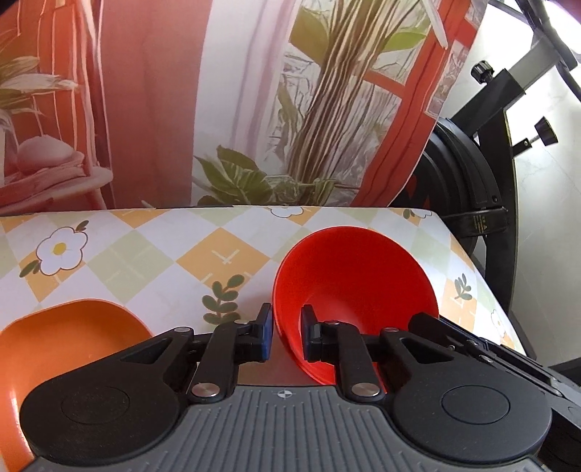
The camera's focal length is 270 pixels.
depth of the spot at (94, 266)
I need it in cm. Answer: 18.3 cm
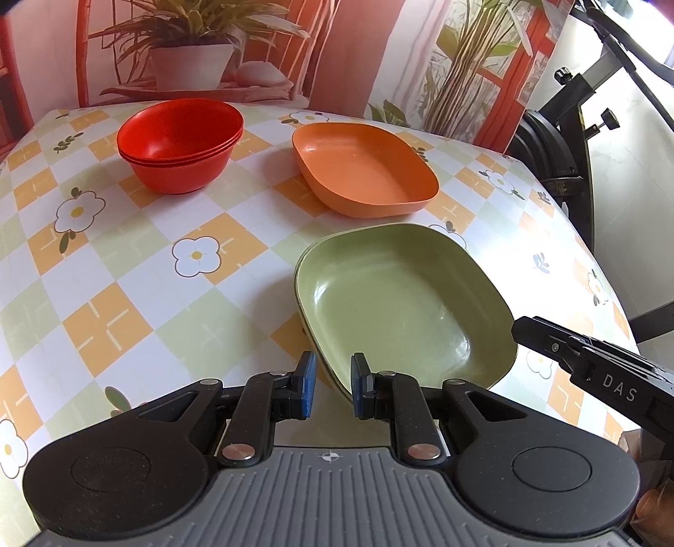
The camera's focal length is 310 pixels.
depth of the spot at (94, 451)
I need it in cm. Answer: 4.8 cm
